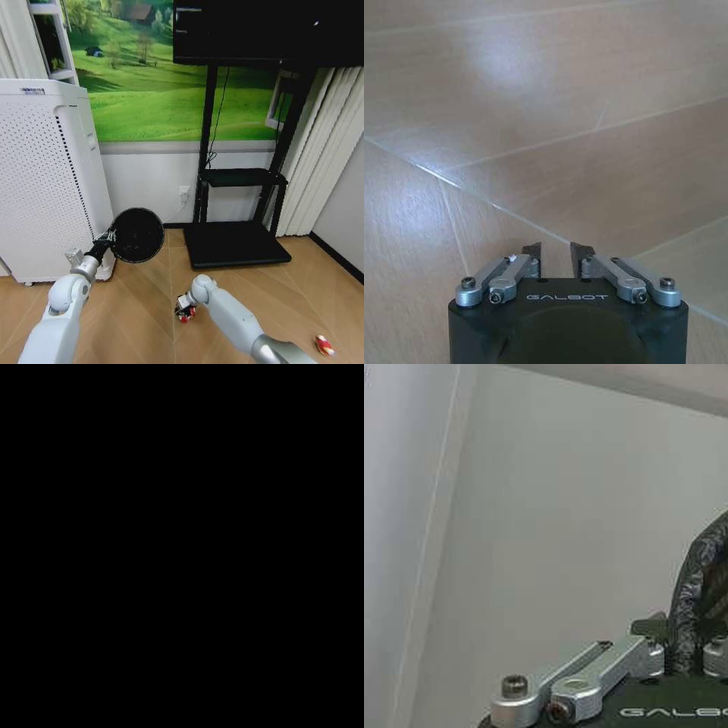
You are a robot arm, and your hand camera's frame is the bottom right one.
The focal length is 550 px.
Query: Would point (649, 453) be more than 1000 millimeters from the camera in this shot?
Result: nope
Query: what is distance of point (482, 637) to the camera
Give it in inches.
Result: about 32.5 inches
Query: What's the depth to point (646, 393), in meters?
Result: about 0.767 meters
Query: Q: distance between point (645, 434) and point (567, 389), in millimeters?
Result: about 128 millimeters
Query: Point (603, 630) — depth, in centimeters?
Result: about 82.7 centimeters
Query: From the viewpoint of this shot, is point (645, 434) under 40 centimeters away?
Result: nope
